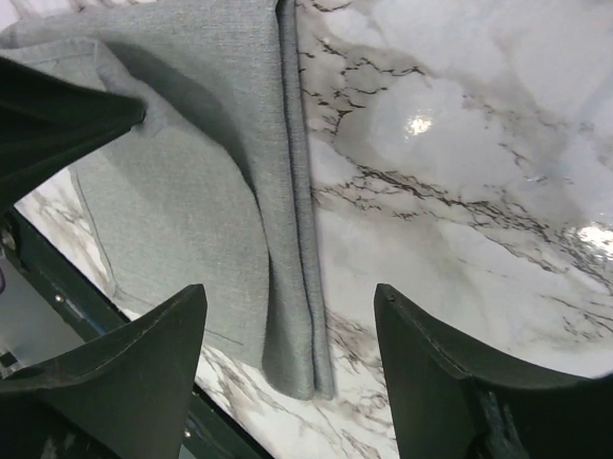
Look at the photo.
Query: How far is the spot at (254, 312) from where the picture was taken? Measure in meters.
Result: 0.282 m
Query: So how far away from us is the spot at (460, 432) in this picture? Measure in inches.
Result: 2.7 in
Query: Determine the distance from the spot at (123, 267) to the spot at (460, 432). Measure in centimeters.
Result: 37.4 cm
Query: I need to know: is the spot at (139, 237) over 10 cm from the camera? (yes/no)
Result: yes
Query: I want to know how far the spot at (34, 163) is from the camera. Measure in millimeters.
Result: 165 mm
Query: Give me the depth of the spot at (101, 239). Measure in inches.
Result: 15.2 in
